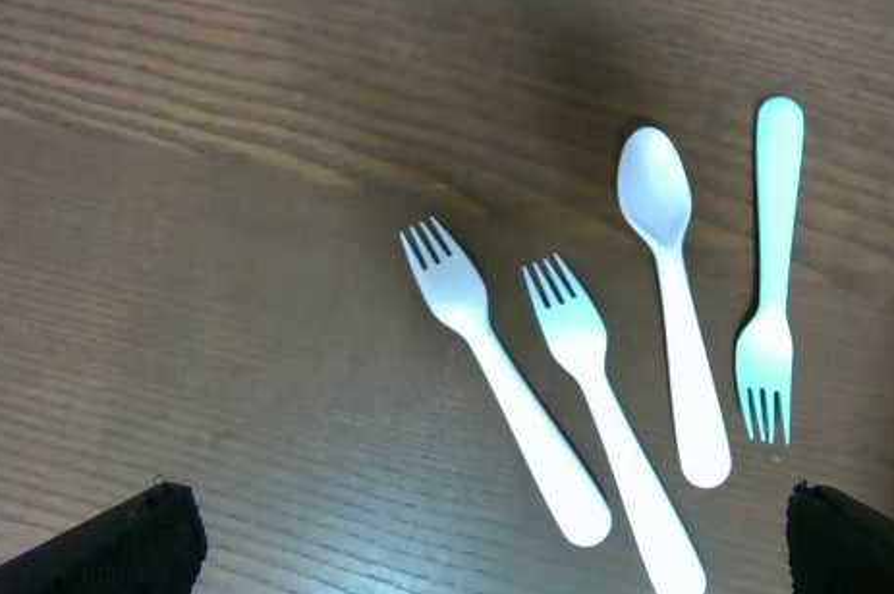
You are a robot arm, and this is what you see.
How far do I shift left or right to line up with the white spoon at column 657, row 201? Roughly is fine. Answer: right by 8 centimeters
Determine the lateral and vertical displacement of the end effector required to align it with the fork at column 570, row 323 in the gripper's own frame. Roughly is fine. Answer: right by 4 centimeters, down by 6 centimeters
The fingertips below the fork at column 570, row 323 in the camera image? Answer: yes
